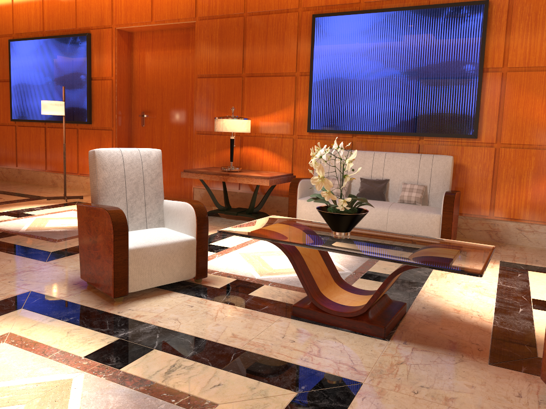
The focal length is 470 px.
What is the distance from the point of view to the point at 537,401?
2066mm

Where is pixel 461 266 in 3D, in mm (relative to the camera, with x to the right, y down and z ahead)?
(946, 406, 2370)

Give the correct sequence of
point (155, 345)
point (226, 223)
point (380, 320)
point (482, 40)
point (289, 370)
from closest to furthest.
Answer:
point (289, 370) < point (155, 345) < point (380, 320) < point (482, 40) < point (226, 223)

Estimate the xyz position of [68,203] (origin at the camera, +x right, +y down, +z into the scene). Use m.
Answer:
(-2.92, 0.25, 6.74)

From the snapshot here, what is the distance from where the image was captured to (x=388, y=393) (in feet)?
6.84

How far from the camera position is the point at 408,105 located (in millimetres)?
5425

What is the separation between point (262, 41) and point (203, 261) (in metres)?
3.75

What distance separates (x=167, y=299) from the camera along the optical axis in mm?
3129

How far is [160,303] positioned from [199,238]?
1.83 ft

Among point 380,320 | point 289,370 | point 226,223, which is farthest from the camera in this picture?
point 226,223

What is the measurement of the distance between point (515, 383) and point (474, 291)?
136 cm

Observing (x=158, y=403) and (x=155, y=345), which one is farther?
(x=155, y=345)

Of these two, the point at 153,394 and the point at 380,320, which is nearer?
the point at 153,394

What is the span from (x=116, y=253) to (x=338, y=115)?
3.61m

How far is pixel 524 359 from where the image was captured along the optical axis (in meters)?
2.46

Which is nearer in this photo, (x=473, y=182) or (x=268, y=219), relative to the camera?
(x=268, y=219)

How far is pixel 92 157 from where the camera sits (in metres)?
3.32

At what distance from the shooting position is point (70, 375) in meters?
2.14

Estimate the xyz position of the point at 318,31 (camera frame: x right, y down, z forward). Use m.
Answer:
(0.56, -1.90, 5.84)

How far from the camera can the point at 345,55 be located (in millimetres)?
5710

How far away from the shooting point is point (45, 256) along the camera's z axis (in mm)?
4020

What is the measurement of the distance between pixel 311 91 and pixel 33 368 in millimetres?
4551

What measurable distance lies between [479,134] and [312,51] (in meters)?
2.21
